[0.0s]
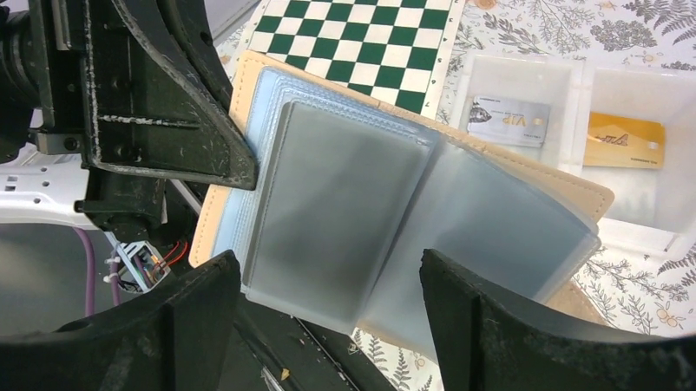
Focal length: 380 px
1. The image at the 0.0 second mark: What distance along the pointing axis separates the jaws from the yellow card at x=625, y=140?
25.2 centimetres
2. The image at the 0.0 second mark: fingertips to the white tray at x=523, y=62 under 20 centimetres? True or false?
False
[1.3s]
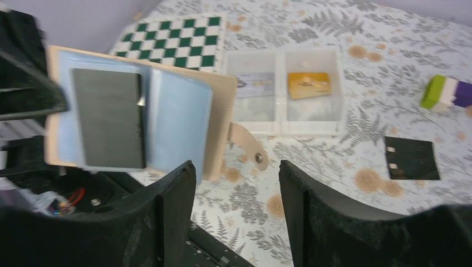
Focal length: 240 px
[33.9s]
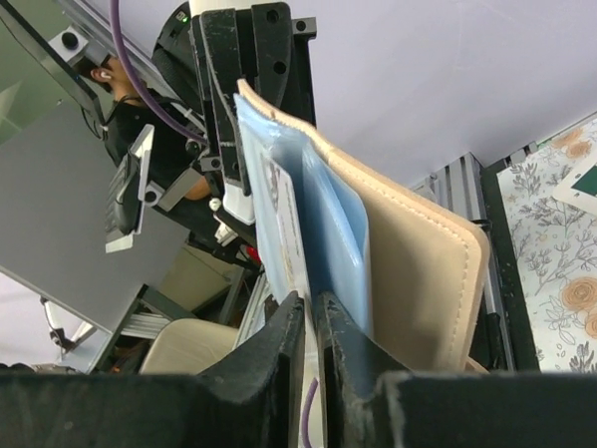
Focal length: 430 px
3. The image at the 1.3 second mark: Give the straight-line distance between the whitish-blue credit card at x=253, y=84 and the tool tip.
42.9 centimetres
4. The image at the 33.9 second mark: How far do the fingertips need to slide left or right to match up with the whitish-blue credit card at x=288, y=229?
Left by 0.8 centimetres
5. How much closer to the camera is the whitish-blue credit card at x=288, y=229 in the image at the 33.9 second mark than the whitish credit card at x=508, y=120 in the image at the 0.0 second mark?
30.7 centimetres
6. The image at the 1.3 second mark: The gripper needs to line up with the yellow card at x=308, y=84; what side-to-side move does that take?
Right by 15.5 centimetres
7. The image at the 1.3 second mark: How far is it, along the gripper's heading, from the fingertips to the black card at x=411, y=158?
17.2 centimetres
